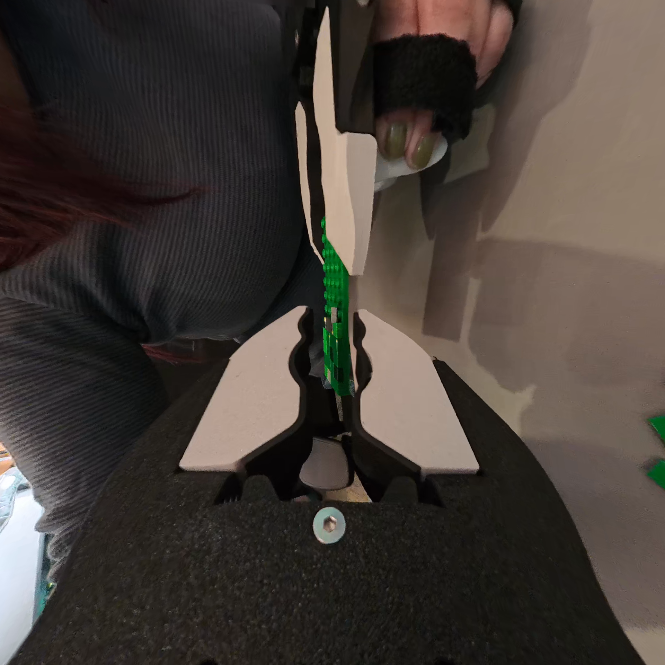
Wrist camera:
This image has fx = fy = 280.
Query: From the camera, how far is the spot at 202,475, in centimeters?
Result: 6.1
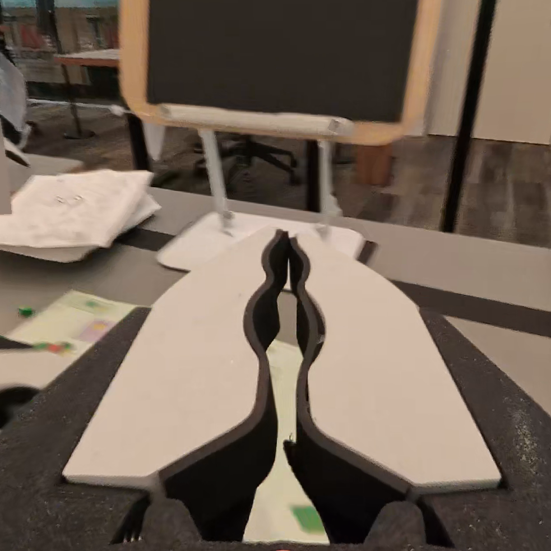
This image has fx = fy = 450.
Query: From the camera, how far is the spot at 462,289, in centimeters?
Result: 48.2
